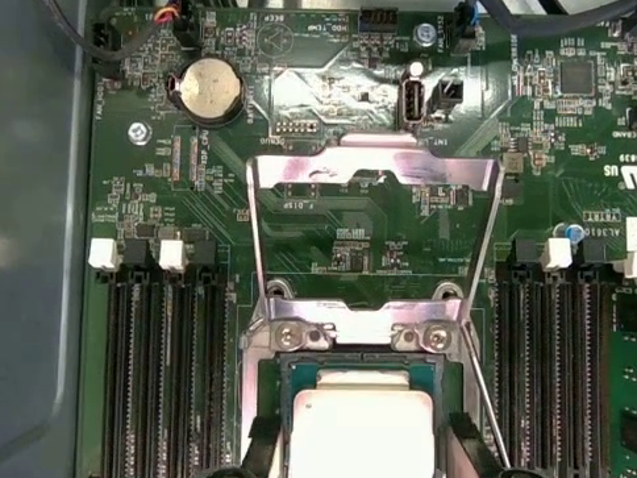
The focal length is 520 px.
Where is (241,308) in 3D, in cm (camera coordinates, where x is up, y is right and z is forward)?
(-2.2, -2.5, 16.9)

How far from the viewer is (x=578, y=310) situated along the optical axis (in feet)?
0.536

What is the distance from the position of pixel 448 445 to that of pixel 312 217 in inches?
3.10

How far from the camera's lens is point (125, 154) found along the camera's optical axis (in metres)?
0.173

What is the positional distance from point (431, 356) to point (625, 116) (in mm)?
104

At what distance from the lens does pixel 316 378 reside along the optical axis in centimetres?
16.2

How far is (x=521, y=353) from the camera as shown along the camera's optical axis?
0.165 metres

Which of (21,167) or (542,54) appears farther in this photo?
(542,54)

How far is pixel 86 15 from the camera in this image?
0.552 feet

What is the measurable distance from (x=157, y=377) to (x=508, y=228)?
0.123 metres

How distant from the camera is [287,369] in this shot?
0.164 m

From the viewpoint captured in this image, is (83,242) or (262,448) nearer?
(262,448)

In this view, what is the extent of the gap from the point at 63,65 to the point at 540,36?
0.490 feet

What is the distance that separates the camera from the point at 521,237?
170mm

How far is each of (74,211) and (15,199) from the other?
1.17 inches

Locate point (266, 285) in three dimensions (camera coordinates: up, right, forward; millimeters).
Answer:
(-15, -16, 168)

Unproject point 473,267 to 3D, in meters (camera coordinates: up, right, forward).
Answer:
(-0.009, 0.050, 0.169)

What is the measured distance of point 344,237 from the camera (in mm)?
171

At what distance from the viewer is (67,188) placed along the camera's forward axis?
16.4cm

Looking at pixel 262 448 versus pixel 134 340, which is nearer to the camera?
pixel 262 448

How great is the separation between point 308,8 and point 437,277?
0.108m
